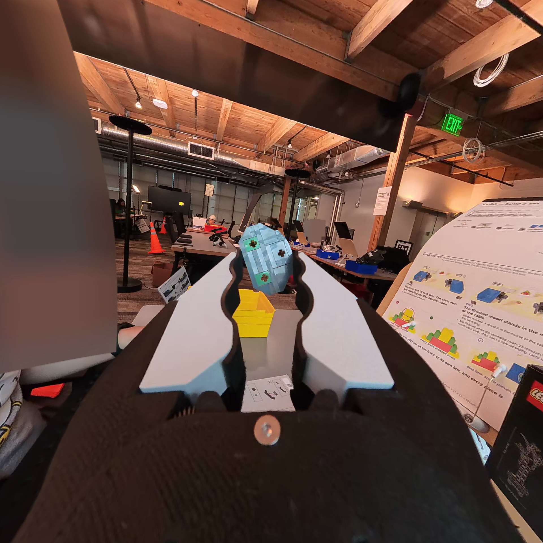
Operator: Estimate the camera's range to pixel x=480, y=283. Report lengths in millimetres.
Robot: 402 mm.
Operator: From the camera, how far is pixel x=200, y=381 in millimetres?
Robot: 65 mm.
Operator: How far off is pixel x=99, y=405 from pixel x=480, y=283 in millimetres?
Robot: 538 mm.
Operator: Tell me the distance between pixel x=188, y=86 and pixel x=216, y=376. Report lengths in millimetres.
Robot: 3215 mm.
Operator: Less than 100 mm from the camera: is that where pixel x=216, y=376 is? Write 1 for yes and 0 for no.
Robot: 1
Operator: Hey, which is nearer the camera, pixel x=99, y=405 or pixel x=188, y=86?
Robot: Pixel x=99, y=405.
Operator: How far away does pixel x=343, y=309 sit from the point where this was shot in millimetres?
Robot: 89 mm.
